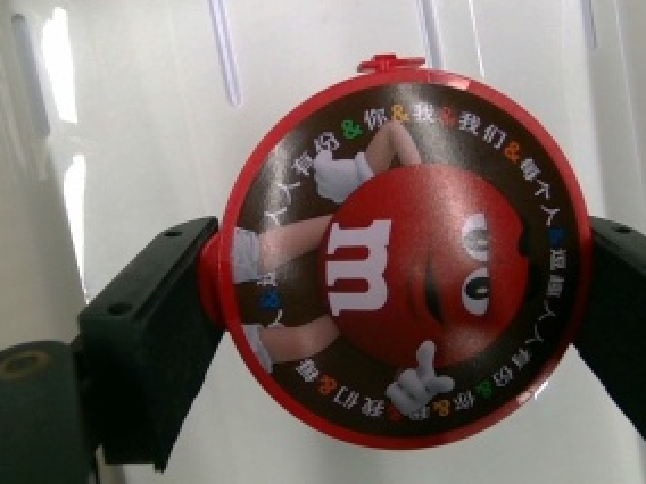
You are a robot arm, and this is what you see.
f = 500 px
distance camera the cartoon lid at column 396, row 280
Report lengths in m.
0.073 m
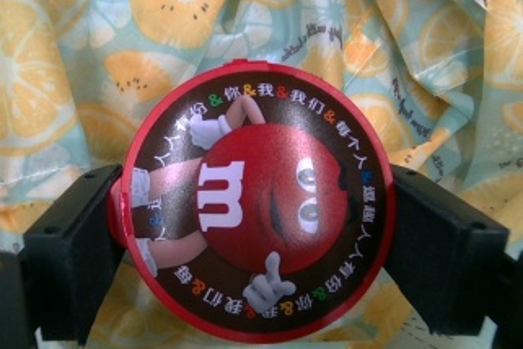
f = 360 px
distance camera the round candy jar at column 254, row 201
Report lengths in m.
0.081 m
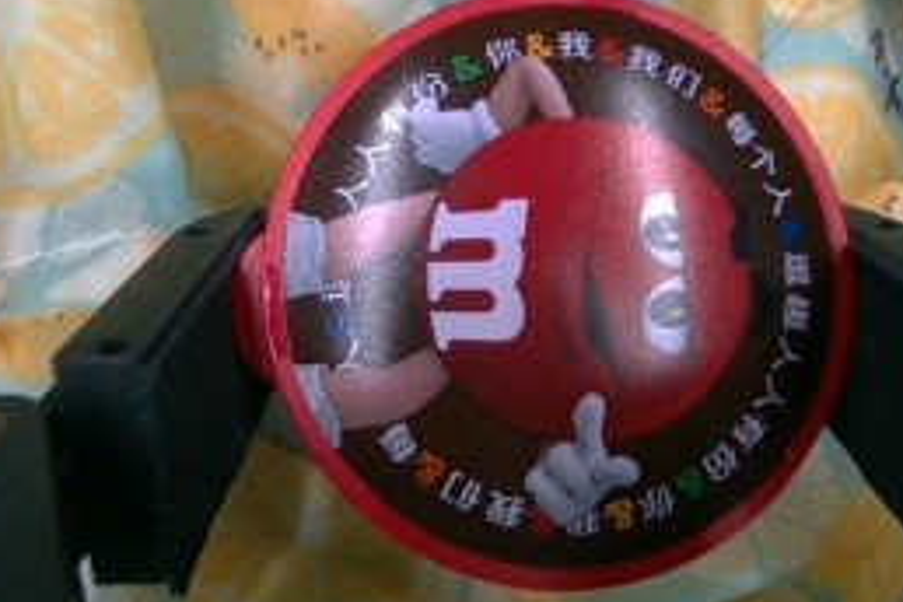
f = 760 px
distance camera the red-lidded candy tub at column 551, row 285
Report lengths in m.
0.081 m
